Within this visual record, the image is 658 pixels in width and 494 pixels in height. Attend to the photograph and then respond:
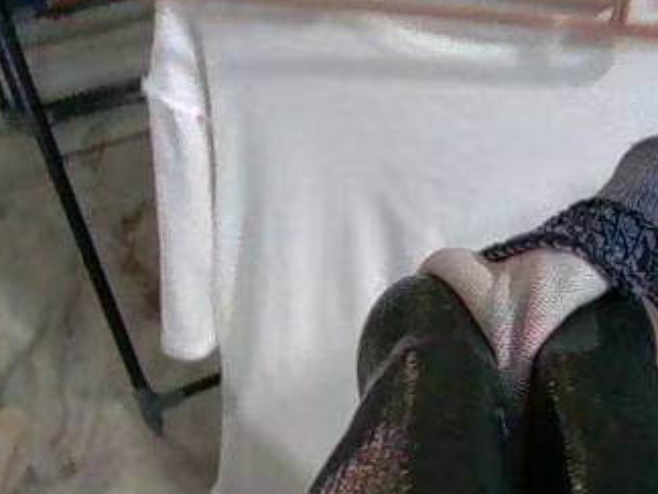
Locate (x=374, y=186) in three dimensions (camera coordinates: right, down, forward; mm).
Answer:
(33, -42, 579)

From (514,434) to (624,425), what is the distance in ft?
0.03

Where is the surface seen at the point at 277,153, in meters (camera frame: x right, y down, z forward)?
(-0.035, -0.066, 0.599)

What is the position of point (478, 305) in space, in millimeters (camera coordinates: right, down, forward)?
(14, 6, 78)

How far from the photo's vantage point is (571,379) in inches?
2.63

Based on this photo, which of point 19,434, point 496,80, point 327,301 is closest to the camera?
point 496,80

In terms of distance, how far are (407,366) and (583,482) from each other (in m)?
0.02

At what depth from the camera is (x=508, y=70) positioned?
1.625ft

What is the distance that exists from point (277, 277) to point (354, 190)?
112 millimetres

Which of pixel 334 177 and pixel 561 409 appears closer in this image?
pixel 561 409

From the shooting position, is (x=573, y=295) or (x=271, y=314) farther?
(x=271, y=314)

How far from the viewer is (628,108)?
479mm

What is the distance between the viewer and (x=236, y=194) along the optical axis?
0.64 meters

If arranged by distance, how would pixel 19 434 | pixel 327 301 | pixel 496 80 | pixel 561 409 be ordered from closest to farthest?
pixel 561 409, pixel 496 80, pixel 327 301, pixel 19 434

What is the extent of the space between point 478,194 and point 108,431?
687 millimetres

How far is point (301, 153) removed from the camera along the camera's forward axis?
1.937ft

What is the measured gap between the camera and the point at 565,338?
0.07m

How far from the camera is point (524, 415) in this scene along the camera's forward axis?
7.0 centimetres

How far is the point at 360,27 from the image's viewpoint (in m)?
0.52

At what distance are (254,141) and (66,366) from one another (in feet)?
2.17

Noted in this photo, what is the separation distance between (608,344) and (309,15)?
48.5 centimetres

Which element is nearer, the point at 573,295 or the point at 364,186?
the point at 573,295

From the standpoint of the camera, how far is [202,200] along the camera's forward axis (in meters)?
0.65
